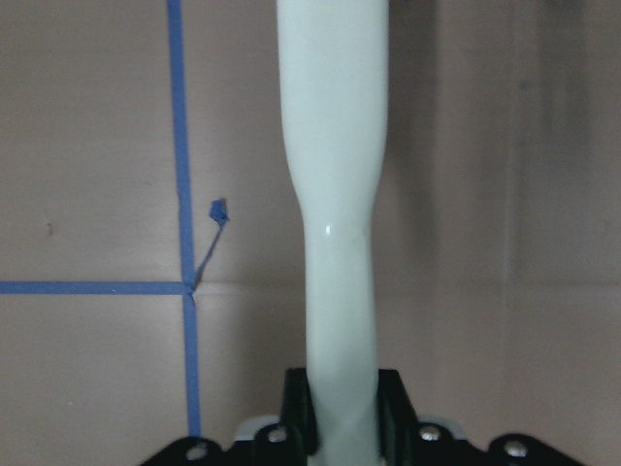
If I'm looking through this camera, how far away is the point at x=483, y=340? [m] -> 0.358m or so.
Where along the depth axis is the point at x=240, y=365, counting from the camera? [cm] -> Roughly 37.0cm from the viewpoint.
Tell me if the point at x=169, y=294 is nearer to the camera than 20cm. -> no
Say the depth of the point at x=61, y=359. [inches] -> About 14.7in from the camera.
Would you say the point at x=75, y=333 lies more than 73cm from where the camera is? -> no
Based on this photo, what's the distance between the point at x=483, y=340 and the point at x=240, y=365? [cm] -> roughly 19.8cm
